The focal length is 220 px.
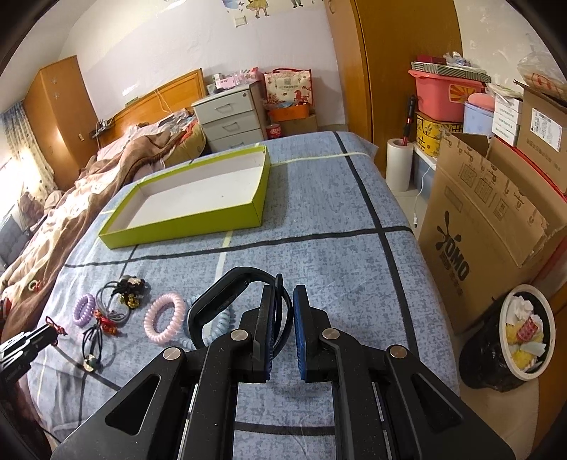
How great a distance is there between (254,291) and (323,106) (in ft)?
5.782

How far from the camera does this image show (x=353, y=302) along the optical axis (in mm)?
149

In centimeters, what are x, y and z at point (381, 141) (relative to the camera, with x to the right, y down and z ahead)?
(49.2, -47.8, 91.9)

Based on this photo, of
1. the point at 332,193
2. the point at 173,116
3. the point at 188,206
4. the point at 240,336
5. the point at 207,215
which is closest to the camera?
the point at 240,336

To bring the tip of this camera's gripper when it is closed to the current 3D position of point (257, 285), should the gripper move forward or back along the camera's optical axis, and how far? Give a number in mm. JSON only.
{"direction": "forward", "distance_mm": 50}

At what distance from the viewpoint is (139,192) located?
14.28 inches

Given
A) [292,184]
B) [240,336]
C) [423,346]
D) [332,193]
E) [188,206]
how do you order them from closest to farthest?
[240,336] → [423,346] → [332,193] → [292,184] → [188,206]

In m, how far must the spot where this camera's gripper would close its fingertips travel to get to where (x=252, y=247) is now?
0.092

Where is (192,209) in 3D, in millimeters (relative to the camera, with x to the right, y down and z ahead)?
(-125, -40, 287)

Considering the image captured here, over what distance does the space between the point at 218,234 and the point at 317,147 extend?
22.2 centimetres

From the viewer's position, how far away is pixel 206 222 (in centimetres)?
22.9

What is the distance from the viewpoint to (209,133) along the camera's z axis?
1270 mm

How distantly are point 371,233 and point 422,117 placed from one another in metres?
0.889

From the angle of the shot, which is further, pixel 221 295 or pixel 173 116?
pixel 173 116

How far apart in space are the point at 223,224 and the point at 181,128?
4.739 feet

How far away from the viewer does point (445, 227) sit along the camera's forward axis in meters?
0.520

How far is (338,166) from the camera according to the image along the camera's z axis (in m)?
0.284

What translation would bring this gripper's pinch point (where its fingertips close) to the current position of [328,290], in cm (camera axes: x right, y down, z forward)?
(3.5, 0.4, 3.2)

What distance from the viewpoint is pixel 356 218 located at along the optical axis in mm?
208

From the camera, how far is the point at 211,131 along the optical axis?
1.259 m

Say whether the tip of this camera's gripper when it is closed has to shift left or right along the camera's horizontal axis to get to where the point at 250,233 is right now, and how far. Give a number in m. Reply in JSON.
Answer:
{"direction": "left", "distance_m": 0.034}

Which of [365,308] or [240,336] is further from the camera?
[365,308]

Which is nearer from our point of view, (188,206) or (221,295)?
(221,295)

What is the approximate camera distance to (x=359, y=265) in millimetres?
171

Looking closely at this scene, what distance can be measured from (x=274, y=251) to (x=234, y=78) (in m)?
1.609

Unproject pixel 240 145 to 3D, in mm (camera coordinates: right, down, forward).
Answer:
(-275, -618, 1350)

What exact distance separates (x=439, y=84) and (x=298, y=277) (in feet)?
2.998
